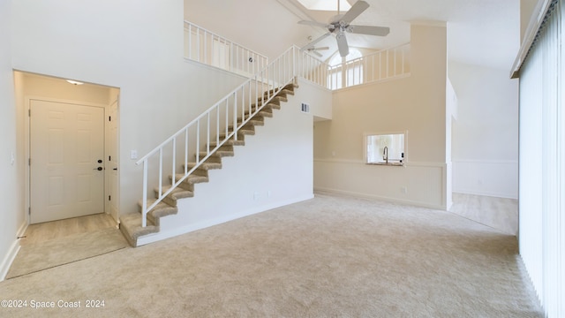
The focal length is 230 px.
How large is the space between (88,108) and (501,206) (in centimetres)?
870

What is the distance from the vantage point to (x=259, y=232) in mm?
3250

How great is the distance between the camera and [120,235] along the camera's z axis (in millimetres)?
3104

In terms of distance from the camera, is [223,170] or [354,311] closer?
[354,311]

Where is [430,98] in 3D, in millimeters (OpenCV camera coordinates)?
(3137, -1283, 4793)

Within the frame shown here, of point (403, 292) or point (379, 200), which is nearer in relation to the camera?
point (403, 292)

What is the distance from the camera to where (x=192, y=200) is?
10.8 ft

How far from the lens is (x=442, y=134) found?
4.66 meters

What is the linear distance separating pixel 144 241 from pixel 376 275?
267cm

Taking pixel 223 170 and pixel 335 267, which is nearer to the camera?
pixel 335 267

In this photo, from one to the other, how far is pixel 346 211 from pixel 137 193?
366 centimetres

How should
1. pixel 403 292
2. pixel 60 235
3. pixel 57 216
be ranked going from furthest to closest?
1. pixel 57 216
2. pixel 60 235
3. pixel 403 292

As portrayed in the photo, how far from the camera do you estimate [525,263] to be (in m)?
2.29

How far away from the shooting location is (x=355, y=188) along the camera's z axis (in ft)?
19.5

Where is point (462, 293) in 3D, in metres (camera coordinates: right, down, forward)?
(1.46, 1.10, 1.84)

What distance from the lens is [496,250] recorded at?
8.81ft

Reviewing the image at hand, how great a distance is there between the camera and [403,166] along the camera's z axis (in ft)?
17.0

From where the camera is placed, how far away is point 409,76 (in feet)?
16.6

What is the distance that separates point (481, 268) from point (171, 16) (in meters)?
5.44

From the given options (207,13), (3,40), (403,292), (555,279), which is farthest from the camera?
(207,13)

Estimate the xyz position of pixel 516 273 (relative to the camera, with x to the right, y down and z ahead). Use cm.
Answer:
(223, 109, 216)

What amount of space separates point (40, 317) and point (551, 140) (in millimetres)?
3750

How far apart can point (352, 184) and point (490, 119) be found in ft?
13.7
